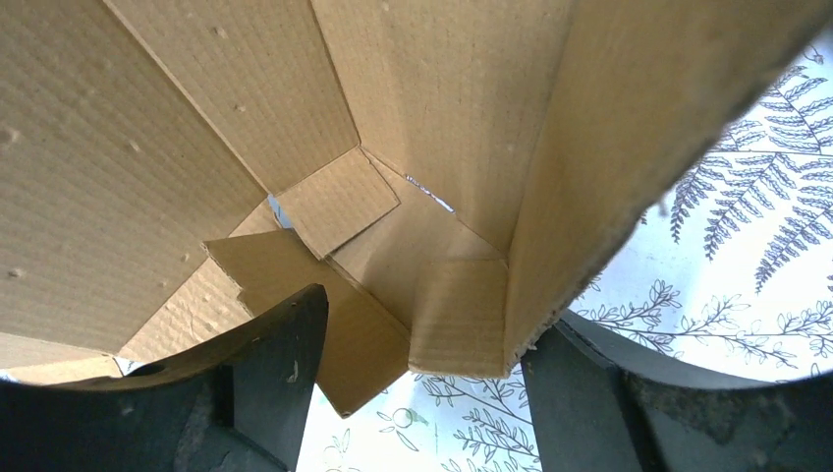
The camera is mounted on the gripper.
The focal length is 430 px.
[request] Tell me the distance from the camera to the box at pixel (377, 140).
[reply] 18.2 cm
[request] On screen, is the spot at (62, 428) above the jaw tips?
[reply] no
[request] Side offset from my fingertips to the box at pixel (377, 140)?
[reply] left: 1.8 cm
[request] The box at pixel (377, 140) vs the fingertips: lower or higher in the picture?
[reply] higher
